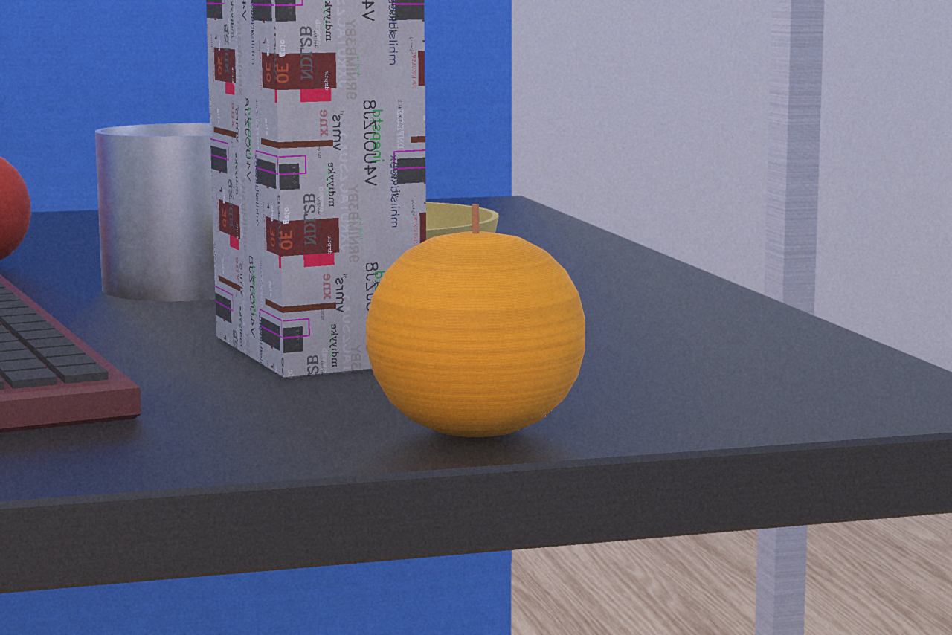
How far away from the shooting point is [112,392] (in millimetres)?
650

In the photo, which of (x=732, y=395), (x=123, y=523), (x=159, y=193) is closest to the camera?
(x=123, y=523)

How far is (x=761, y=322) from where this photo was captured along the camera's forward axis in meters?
0.839

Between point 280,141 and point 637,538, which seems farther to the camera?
point 280,141

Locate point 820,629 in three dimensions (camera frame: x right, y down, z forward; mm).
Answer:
(497, 449, 2554)

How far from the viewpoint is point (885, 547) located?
2922 millimetres

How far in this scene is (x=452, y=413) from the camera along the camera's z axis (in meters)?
0.602

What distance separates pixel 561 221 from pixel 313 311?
0.497 m

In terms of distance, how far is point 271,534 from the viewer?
0.574 m

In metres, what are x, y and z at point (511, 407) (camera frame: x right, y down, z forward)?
(0.012, 0.031, 0.602)

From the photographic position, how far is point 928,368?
73.8 centimetres

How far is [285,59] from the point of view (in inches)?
27.53

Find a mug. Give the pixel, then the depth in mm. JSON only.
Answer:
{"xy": [155, 212], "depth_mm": 892}

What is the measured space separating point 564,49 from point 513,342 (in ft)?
12.194

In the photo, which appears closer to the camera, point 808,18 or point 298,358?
point 298,358

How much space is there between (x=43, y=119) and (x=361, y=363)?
664 mm

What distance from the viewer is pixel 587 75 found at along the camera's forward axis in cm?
424.4

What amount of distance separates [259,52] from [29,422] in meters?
0.180
